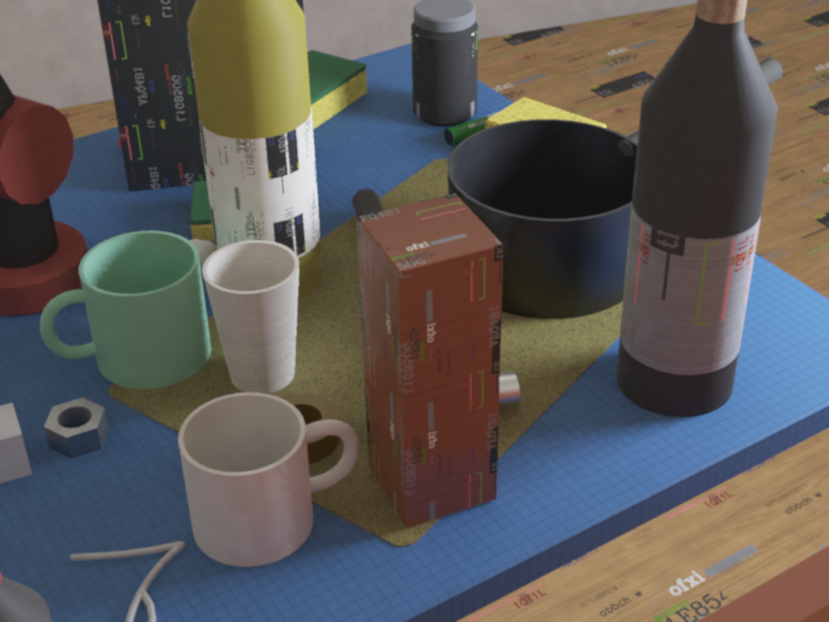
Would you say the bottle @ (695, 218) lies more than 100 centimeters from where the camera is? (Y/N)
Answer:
N.
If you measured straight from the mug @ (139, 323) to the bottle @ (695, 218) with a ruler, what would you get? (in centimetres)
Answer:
40.6 centimeters.
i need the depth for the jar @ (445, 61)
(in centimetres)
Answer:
129.2 centimeters.
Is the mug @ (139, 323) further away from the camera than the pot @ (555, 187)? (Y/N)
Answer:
N.
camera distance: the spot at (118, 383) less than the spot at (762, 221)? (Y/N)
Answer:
Y.
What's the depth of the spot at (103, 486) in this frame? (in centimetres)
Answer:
91.3 centimeters.
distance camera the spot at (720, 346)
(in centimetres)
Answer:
93.0 centimeters.
